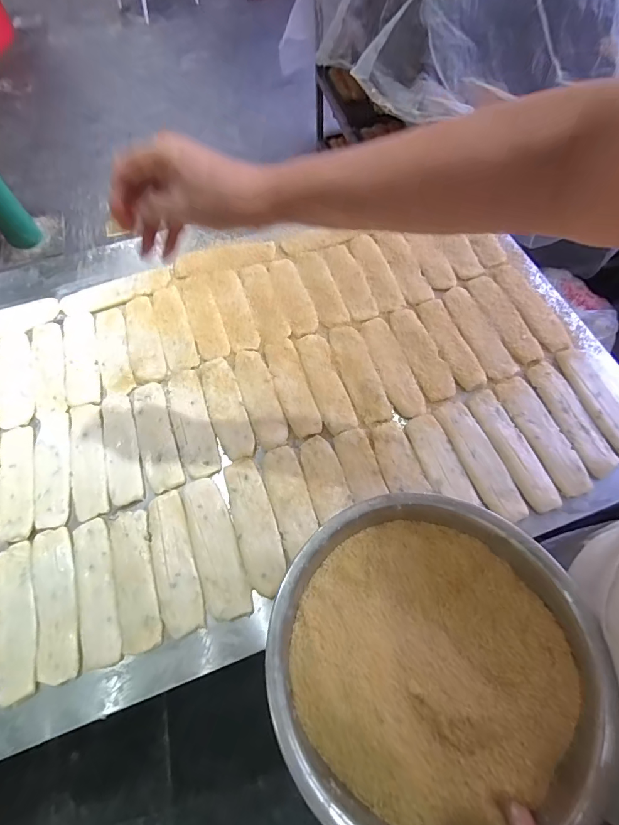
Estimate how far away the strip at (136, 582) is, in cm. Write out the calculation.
Edges: (127, 512), (144, 652)
Physical size ≈ 18.8 cm
Size in pixels = sqrt((144 - 127)^2 + (652 - 512)^2) = 141 px
Focal length ≈ 390 px
Depth = focal length * physical size / size in pixels = 390 * 18.8 / 141 = 52.0 cm
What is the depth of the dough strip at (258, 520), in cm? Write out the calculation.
Edges: (237, 461), (271, 598)
Physical size ≈ 19.8 cm
Size in pixels = sqrt((271 - 237)^2 + (598 - 461)^2) = 141 px
Depth = focal length * physical size / size in pixels = 390 * 19.8 / 141 = 54.8 cm
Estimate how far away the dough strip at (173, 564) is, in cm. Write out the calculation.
Edges: (161, 495), (186, 634)
Physical size ≈ 19.2 cm
Size in pixels = sqrt((186 - 161)^2 + (634 - 495)^2) = 141 px
Depth = focal length * physical size / size in pixels = 390 * 19.2 / 141 = 53.1 cm
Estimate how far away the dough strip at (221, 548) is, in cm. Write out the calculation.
Edges: (199, 479), (233, 619)
Physical size ≈ 19.7 cm
Size in pixels = sqrt((233 - 199)^2 + (619 - 479)^2) = 144 px
Depth = focal length * physical size / size in pixels = 390 * 19.7 / 144 = 53.4 cm
